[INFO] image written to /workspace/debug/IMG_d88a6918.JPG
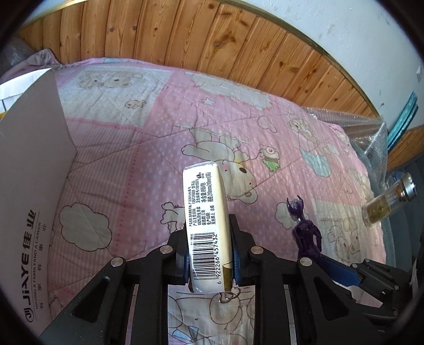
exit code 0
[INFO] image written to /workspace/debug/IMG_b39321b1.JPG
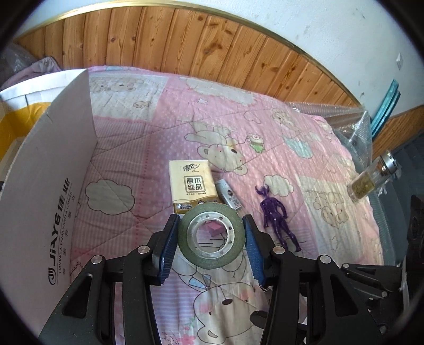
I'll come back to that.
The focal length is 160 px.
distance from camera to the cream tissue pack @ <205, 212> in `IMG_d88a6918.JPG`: 8.7 cm
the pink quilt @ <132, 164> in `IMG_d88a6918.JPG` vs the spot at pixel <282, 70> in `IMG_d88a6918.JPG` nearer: The pink quilt @ <132, 164> in `IMG_d88a6918.JPG`
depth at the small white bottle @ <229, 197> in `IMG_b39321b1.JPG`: 21.3 cm
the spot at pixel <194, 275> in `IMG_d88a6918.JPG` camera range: 7.6 cm
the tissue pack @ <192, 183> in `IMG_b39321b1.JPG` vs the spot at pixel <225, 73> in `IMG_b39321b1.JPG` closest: The tissue pack @ <192, 183> in `IMG_b39321b1.JPG`
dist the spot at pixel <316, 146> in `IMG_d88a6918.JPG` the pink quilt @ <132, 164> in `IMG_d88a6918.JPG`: 41.6 cm
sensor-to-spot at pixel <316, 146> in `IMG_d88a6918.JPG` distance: 35.6 cm
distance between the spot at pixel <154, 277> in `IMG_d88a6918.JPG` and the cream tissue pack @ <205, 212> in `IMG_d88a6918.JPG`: 4.3 cm
